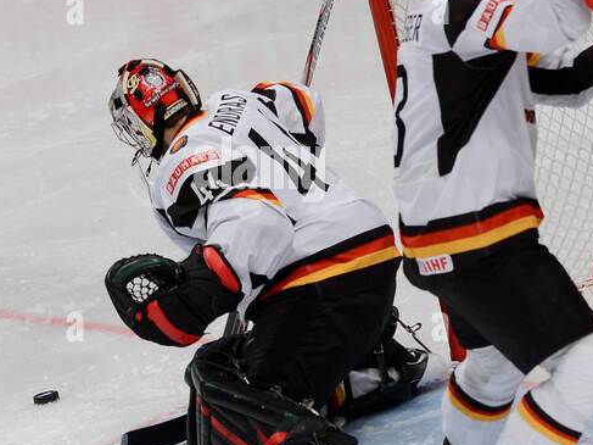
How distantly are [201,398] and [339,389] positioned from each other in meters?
0.58

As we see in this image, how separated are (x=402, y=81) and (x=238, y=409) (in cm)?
92

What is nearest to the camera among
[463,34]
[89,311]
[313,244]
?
[463,34]

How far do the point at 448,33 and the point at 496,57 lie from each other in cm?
11

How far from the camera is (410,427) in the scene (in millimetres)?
7702

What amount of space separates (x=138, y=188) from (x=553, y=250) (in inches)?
106

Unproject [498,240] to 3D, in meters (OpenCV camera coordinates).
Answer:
(0.35, 0.03, 6.17)

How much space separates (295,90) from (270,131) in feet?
1.04

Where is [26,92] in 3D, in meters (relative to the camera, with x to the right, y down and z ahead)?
(-1.00, -0.48, 13.14)

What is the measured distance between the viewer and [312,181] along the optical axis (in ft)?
24.2

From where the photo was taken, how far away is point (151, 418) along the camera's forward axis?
819 centimetres

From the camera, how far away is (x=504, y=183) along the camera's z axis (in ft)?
20.3

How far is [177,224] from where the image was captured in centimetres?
732

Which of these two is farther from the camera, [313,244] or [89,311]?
[89,311]

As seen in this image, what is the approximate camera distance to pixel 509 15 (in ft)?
19.4

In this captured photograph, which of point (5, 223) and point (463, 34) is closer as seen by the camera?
point (463, 34)

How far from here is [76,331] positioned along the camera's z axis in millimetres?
9315

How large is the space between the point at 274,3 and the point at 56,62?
1.10m

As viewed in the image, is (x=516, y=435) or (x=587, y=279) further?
(x=587, y=279)

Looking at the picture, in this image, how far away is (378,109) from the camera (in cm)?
1182

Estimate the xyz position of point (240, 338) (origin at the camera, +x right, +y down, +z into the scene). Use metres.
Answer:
(-0.12, 0.24, 7.39)

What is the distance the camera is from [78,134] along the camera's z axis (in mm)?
12228

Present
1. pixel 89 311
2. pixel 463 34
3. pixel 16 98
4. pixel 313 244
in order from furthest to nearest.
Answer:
1. pixel 16 98
2. pixel 89 311
3. pixel 313 244
4. pixel 463 34
